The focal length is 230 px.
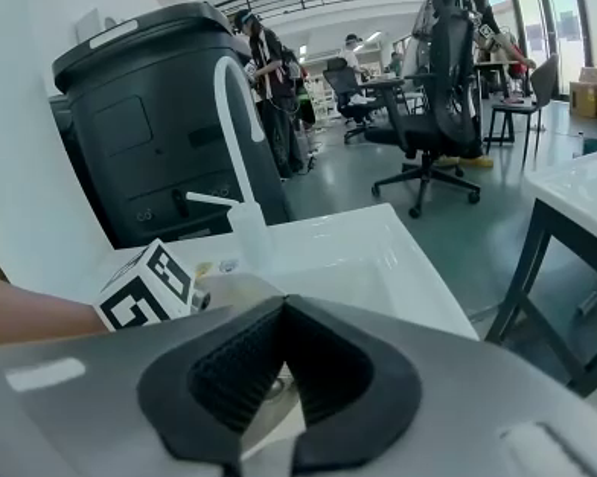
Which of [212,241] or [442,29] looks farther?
[442,29]

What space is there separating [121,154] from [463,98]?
1445mm

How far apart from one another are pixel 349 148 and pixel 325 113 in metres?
1.902

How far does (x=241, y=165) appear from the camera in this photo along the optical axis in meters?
0.308

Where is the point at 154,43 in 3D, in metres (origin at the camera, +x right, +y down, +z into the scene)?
(-0.338, -0.433, 0.349)

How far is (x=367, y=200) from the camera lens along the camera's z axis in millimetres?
1480

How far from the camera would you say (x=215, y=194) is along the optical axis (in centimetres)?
57.9

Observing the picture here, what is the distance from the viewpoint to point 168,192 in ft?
1.777

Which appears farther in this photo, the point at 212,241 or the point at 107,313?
the point at 212,241

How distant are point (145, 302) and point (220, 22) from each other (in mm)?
607

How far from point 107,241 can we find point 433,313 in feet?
2.388

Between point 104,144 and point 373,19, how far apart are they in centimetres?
589.4

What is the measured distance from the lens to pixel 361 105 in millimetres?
2373

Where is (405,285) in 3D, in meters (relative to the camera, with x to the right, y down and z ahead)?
(0.147, 0.069, 0.310)

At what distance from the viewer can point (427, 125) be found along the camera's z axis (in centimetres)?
98.8

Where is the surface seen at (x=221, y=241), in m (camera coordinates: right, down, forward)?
(-0.161, 0.010, 0.475)

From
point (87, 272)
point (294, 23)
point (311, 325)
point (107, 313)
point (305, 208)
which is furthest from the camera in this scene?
point (294, 23)

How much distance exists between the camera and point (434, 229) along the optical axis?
3.566ft

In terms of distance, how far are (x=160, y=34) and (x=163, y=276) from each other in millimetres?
539

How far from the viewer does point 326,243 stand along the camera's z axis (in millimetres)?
424

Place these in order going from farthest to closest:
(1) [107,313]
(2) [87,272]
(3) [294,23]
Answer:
(3) [294,23] → (2) [87,272] → (1) [107,313]

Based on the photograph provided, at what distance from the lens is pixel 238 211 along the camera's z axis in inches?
13.72

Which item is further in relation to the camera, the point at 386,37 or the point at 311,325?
the point at 386,37
